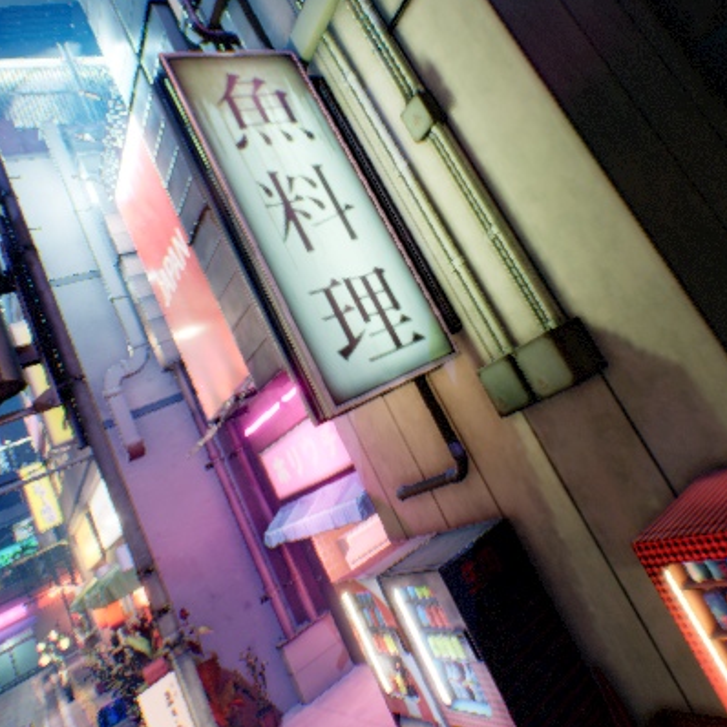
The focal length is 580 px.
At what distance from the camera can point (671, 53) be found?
5.01 metres

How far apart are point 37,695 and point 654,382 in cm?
4031

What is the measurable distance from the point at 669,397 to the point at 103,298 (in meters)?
10.7

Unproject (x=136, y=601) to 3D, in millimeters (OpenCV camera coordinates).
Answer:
(-5718, 5850, 15883)

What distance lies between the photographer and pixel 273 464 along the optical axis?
1117 cm

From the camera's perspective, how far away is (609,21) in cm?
470

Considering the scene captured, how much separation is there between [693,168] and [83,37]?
27.8 m

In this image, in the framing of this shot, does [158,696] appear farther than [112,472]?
Yes

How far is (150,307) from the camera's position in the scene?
38.1 ft

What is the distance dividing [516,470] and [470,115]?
3117 mm

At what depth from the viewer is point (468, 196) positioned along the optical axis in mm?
4620

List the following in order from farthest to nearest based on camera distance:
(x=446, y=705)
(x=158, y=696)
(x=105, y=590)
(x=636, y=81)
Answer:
(x=105, y=590) > (x=158, y=696) > (x=446, y=705) > (x=636, y=81)

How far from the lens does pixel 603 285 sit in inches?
159

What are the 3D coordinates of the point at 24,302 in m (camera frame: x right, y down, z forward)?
(-4.05, -0.77, 7.01)

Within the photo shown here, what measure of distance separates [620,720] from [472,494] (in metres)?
2.05

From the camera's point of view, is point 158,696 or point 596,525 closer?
point 596,525

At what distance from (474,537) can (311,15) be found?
16.6 feet

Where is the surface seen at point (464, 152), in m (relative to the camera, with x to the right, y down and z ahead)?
(0.84, -1.74, 4.57)

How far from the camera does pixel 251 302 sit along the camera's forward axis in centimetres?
764

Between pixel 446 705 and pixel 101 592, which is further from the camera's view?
pixel 101 592

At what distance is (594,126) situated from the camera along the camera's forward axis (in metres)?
3.92

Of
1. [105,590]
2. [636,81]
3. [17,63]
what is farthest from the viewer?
[17,63]

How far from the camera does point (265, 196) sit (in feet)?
15.5
